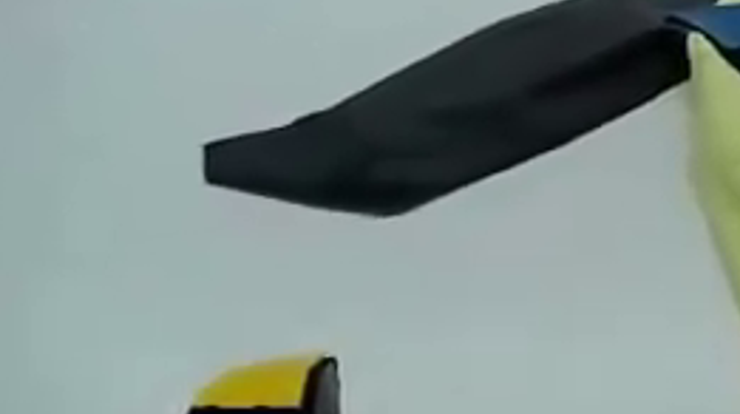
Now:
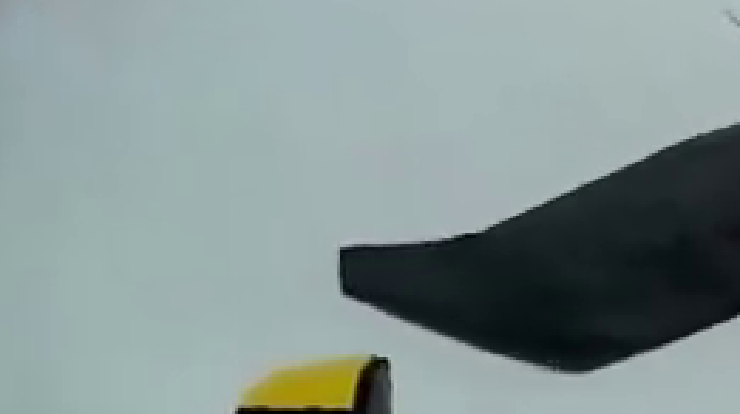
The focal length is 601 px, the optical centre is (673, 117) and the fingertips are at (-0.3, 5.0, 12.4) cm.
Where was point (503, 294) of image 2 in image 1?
[334, 160]
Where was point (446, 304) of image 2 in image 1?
[288, 176]
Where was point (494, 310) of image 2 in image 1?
[327, 173]
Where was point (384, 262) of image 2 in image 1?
[239, 150]
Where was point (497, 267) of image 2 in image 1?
[330, 139]
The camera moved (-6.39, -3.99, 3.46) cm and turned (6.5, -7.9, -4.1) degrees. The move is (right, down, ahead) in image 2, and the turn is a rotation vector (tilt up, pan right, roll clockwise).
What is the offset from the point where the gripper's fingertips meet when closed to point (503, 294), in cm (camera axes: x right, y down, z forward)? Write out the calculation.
In image 1: (334, 160)
Lens distortion: too large to triangulate
Depth ≈ 26.9 cm
Right of the camera ≈ -8.1 cm
Down from the camera ≈ 8.4 cm
Offset = (right, down, depth) - fingertips = (-8.1, 8.4, 26.9) - (-0.3, 5.0, 12.4) = (-7.8, 3.4, 14.5) cm
If I closed now, would that point be between the fingertips? no
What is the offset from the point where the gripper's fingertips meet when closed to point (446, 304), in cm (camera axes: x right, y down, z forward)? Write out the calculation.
In image 1: (288, 176)
Lens distortion: too large to triangulate
Depth ≈ 26.2 cm
Right of the camera ≈ -10.8 cm
Down from the camera ≈ 8.9 cm
Offset = (right, down, depth) - fingertips = (-10.8, 8.9, 26.2) - (-0.3, 5.0, 12.4) = (-10.5, 3.9, 13.8) cm
If I closed now, would that point be between the fingertips? no
